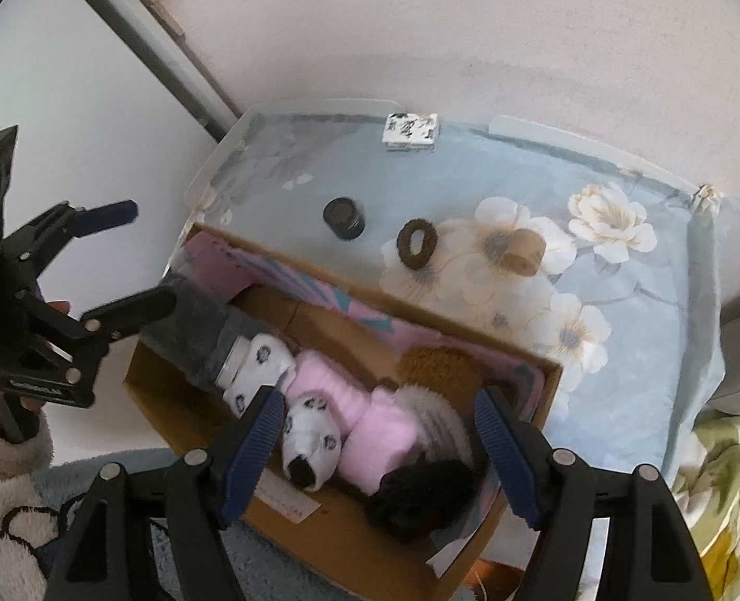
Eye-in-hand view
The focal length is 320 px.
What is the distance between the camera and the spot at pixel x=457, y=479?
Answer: 181 millimeters
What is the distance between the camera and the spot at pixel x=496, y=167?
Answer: 303 millimeters
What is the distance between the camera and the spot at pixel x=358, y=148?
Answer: 368 millimeters
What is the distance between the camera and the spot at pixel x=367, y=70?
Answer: 303 millimeters
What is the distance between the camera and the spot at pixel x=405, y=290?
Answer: 289 millimeters
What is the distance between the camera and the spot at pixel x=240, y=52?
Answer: 322 millimeters
